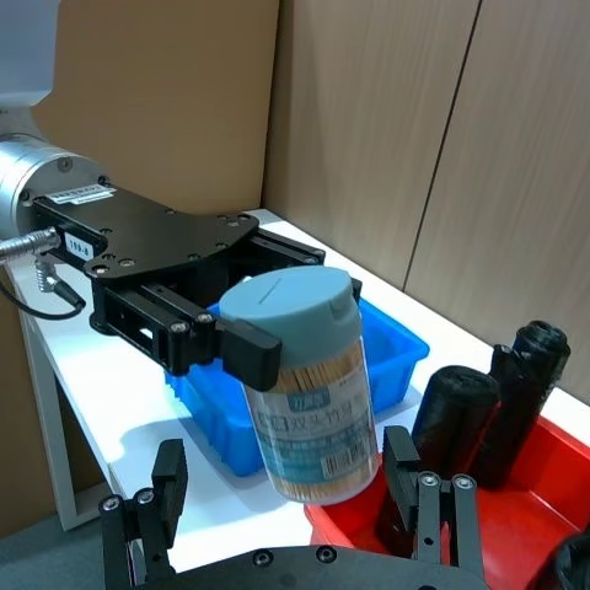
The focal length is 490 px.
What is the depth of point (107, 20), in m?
0.674
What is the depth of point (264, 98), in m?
0.884
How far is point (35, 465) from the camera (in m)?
0.933
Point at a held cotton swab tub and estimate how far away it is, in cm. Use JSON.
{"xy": [312, 382], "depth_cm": 16.2}
